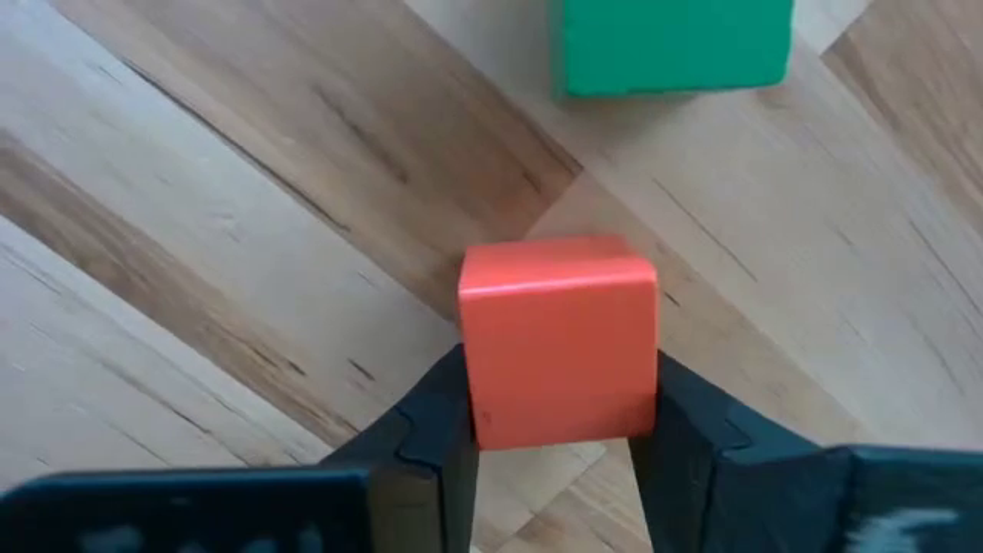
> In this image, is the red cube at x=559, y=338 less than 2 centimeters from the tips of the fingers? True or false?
false
